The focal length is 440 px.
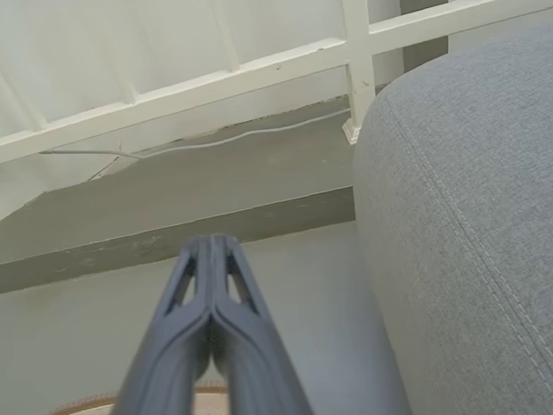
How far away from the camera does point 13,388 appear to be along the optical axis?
60.7cm

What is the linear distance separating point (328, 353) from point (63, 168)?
735 millimetres

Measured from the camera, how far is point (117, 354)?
624 millimetres

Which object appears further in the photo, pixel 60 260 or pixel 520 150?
pixel 60 260

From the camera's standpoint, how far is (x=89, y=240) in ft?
2.454

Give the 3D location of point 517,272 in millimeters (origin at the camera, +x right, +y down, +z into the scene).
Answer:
(119, 33, 239)

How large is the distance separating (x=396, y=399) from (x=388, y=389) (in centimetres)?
1.3

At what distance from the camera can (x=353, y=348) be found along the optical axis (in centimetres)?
56.5

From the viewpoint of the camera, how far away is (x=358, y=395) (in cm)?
51.6

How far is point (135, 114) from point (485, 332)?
2.128ft

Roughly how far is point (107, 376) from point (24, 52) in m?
0.678

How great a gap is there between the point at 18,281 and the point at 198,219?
15.61 inches

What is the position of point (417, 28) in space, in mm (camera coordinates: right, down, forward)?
(211, -272, 710)

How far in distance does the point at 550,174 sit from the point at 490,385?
0.395 feet

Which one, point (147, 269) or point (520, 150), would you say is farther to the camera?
point (147, 269)

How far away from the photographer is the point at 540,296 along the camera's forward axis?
22.5 cm

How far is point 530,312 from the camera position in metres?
0.224

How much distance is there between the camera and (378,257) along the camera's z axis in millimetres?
404

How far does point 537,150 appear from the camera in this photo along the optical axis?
282mm

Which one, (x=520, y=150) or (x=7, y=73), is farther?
(x=7, y=73)

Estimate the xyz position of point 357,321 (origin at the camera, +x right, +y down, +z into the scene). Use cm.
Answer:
(10.4, 15.1, 59.4)
